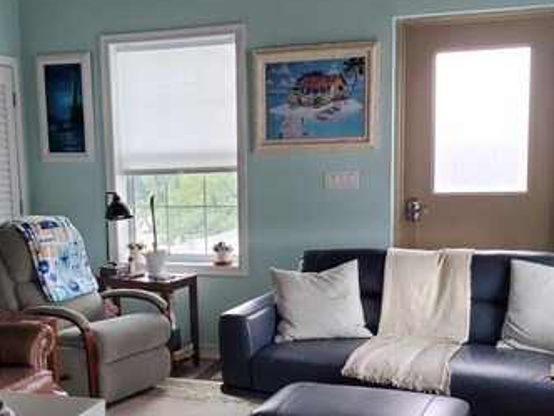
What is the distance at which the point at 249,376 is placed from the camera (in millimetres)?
3842

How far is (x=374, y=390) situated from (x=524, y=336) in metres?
1.03

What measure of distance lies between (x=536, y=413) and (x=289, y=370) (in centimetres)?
105

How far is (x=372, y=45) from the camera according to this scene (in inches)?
197

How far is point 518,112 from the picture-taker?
195 inches

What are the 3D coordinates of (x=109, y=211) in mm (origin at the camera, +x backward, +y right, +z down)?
(-5035, -1040, 19)

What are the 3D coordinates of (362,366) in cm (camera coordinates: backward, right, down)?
(-364, 37, 70)

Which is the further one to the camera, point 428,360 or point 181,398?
point 181,398

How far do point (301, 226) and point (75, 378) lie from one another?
1810 mm

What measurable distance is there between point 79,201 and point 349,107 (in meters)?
1.97

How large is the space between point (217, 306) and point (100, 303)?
91 centimetres

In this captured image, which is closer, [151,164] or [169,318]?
[169,318]

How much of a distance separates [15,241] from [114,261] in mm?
1147

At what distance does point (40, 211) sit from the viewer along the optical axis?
574 centimetres

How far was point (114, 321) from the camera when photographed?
436 cm

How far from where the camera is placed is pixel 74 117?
18.3 ft

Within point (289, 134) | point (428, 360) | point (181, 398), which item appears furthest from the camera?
point (289, 134)

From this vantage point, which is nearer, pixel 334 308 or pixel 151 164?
pixel 334 308

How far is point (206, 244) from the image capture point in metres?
5.55

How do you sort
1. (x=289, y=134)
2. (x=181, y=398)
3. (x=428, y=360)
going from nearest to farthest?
1. (x=428, y=360)
2. (x=181, y=398)
3. (x=289, y=134)

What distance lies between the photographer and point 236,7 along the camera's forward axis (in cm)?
523

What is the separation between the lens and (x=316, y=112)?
515cm

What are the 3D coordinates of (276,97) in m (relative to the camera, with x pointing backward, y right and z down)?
(-5.19, -0.01, -0.68)
